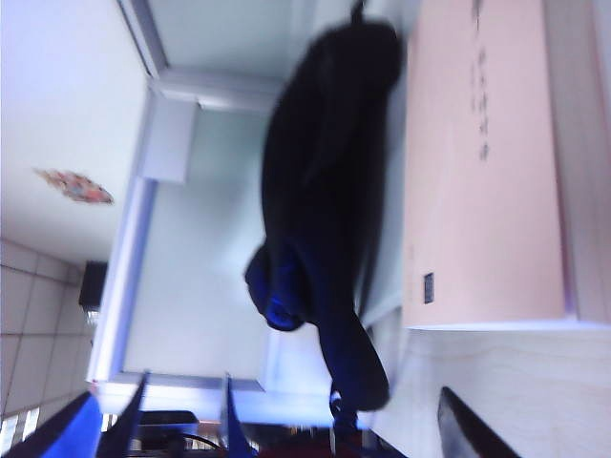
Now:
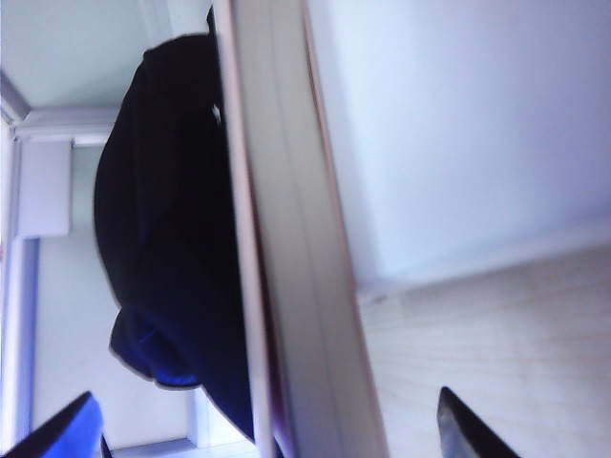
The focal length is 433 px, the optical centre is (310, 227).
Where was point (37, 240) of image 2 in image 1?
[155, 184]
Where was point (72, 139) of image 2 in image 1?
[197, 100]
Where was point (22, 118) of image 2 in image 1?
[158, 72]
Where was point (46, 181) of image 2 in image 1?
[171, 133]
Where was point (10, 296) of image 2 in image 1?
[128, 227]
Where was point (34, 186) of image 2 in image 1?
[161, 135]
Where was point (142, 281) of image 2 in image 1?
[296, 218]
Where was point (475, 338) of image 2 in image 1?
out of view
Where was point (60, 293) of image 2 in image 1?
[168, 233]
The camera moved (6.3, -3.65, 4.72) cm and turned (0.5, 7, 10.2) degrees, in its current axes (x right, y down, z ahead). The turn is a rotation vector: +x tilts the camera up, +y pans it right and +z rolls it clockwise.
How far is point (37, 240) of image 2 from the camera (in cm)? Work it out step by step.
In image 1: (155, 184)
Lens distortion: small
Corrected for the turn = (155, 184) rotated by (-0.5, -7, -10.2) degrees = (87, 220)
Parallax in x = 87 − 37 = 50 px
Pixels from centre = 87 − 310 = -223 px
Depth = (focal length × move right − pixels from centre × move ahead) ÷ parallax = (433 × 6.3 − (-223) × 4.72) ÷ 50 = (2727.9 − (-1052.56)) ÷ 50 = 3780.46 ÷ 50 = 75.6 cm
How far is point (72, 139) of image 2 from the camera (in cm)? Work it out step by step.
In image 1: (197, 100)
Lens distortion: small
Corrected for the turn = (197, 100) rotated by (-0.5, -7, -10.2) degrees = (117, 126)
Parallax in x = 117 − 72 = 45 px
Pixels from centre = 117 − 310 = -193 px
Depth = (focal length × move right − pixels from centre × move ahead) ÷ parallax = (433 × 6.3 − (-193) × 4.72) ÷ 45 = (2727.9 − (-910.96)) ÷ 45 = 3638.86 ÷ 45 = 80.9 cm
